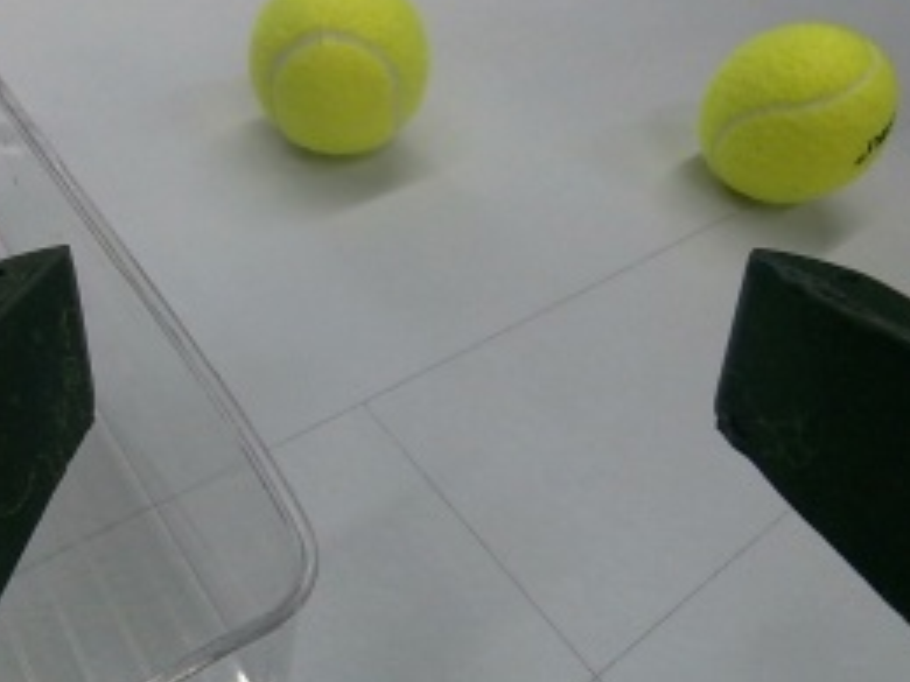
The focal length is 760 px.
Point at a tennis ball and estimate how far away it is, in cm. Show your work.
Position in the image: (803, 92)
Opposite edges: (799, 26), (799, 201)
Span in pixels = 201 - 26 = 175 px
Actual span: about 6.2 cm
Depth = focal length * actual span / span in pixels = 760 * 6.2 / 175 = 26.9 cm
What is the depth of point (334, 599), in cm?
17.7
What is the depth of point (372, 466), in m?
0.20
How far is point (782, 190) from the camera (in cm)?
28.5
